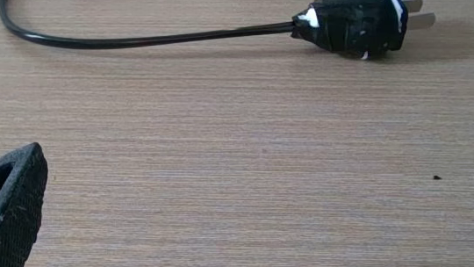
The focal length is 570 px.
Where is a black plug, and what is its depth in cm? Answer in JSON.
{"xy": [354, 20], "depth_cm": 22.3}
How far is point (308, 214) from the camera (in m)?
0.180
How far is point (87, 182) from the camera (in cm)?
19.5
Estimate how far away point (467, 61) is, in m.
0.232
